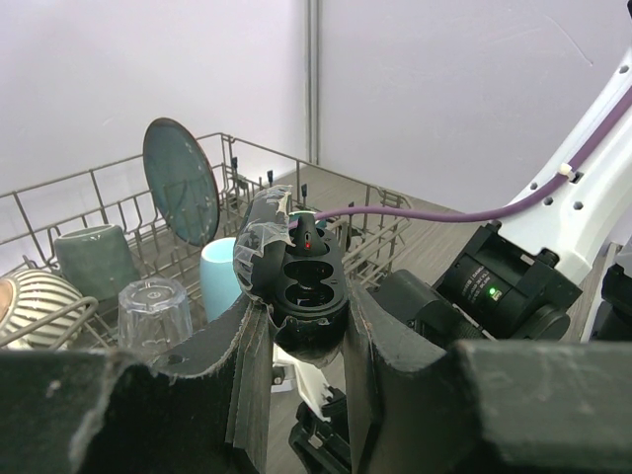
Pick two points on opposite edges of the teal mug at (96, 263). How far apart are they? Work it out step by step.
Physical size: about 9.5 cm
Opposite edges: (85, 229), (108, 298)
Size in pixels = sqrt((108 - 85)^2 + (298 - 229)^2) = 73 px
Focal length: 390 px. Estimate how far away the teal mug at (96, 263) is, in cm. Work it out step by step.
Distance from the camera = focal length * physical size / size in pixels = 390 * 9.5 / 73 = 50.8 cm
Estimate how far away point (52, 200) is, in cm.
62.0
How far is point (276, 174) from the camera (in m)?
1.016
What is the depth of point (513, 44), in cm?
68.5
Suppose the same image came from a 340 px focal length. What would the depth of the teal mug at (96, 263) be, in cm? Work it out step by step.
Distance from the camera = focal length * physical size / size in pixels = 340 * 9.5 / 73 = 44.2 cm
